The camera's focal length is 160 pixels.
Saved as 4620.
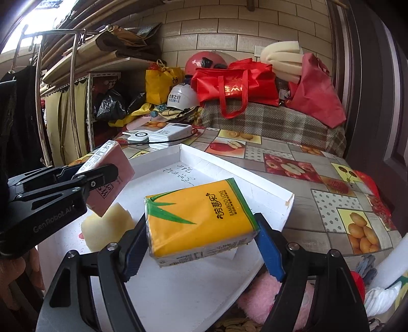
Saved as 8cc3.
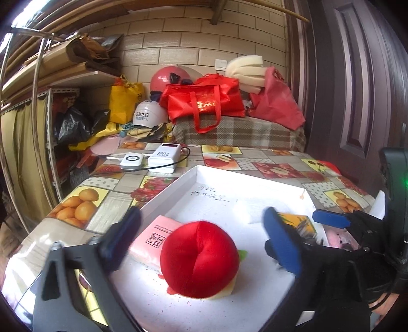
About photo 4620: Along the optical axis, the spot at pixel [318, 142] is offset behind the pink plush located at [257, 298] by 46.1 centimetres.
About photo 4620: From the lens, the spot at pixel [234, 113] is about 64.5 centimetres away.
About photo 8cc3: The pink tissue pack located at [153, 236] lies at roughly 16.1 centimetres from the camera.
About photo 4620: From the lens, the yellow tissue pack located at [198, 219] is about 9.8 centimetres away.
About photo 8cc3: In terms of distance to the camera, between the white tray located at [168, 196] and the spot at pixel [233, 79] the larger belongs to the spot at pixel [233, 79].
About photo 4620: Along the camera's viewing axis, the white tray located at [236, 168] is 25.9 centimetres out.
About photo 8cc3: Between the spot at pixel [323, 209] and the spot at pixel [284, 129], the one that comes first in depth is the spot at pixel [323, 209].
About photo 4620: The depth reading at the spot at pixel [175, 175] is 29.2 centimetres.
